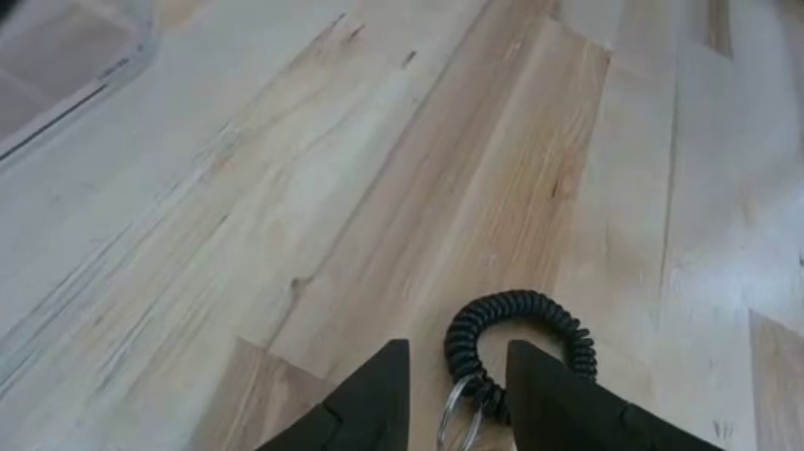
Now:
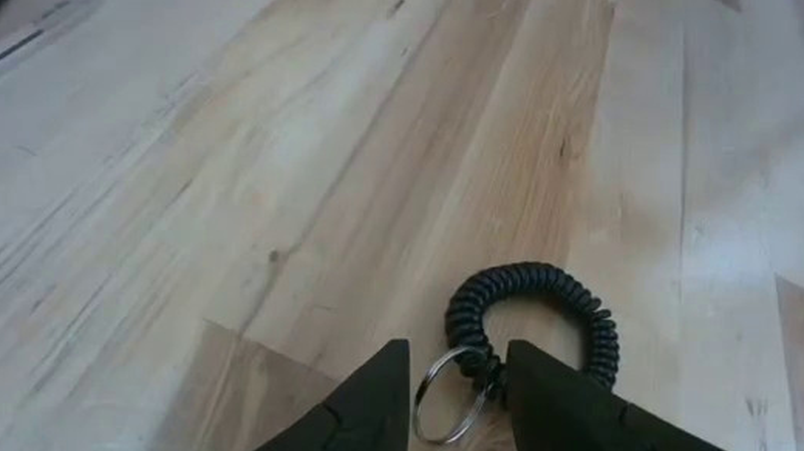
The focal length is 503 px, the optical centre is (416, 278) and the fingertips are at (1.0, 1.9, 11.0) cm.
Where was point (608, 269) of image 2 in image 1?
[591, 300]
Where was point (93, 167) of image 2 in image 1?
[145, 203]
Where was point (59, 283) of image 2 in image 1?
[117, 301]
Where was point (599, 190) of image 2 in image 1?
[586, 228]
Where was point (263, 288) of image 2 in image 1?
[285, 310]
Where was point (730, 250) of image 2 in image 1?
[707, 285]
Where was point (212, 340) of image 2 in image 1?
[242, 354]
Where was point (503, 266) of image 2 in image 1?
[494, 295]
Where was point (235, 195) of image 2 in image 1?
[264, 229]
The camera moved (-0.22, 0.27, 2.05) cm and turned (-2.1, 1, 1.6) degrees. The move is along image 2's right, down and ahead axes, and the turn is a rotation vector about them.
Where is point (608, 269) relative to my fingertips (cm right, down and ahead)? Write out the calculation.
In image 1: (591, 300)
Lens distortion: small
Corrected for the turn = (591, 300) rotated by (2.1, -1, -1.6) degrees = (581, 277)
Disparity in x = 581 − 608 = -27 px
Pixels from centre = 581 − 416 = 165 px
Depth = (focal length × move right − pixels from centre × move ahead) / disparity = (503 × (-0.22) − 165 × 2.05) / (-27) = (-110.66 − 338.25) / (-27) = -448.91 / (-27) = 16.6 cm
Right of the camera = (x − centre x) × depth / focal length = (608 − 416) × 16.6 / 503 = 6.3 cm
Down from the camera = (y − centre y) × depth / focal length = (269 − 278) × 16.6 / 503 = -0.3 cm
From the fingertips = (right, down, depth) − fingertips = (6.3, -0.3, 16.6) − (1.0, 1.9, 11.0) = (5.3, -2.2, 5.6) cm
Between the fingers? no
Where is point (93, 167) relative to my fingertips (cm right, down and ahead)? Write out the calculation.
In image 1: (145, 203)
Lens distortion: small
Corrected for the turn = (145, 203) rotated by (2.1, -1, -1.6) degrees = (130, 191)
Disparity in x = 130 − 93 = 37 px
Pixels from centre = 130 − 416 = -286 px
Depth = (focal length × move right − pixels from centre × move ahead) / disparity = (503 × (-0.22) − (-286) × 2.05) / 37 = (-110.66 − (-586.3)) / 37 = 475.64 / 37 = 12.9 cm
Right of the camera = (x − centre x) × depth / focal length = (93 − 416) × 12.9 / 503 = -8.3 cm
Down from the camera = (y − centre y) × depth / focal length = (167 − 278) × 12.9 / 503 = -2.8 cm
From the fingertips = (right, down, depth) − fingertips = (-8.3, -2.8, 12.9) − (1.0, 1.9, 11.0) = (-9.3, -4.7, 1.9) cm
Between the fingers? no
